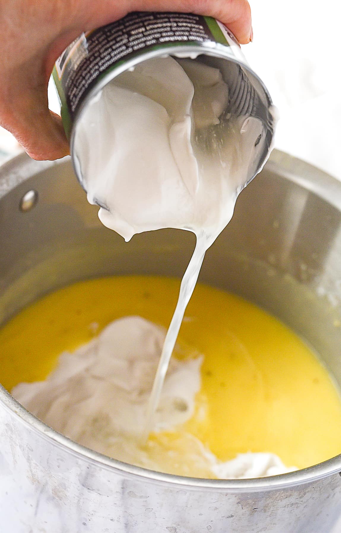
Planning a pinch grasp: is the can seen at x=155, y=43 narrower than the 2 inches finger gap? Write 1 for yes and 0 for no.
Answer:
0
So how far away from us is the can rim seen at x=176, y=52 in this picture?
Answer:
The camera is 12.7 inches from the can rim seen at x=176, y=52.
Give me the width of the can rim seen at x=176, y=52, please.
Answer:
My estimate is 2.5 inches.
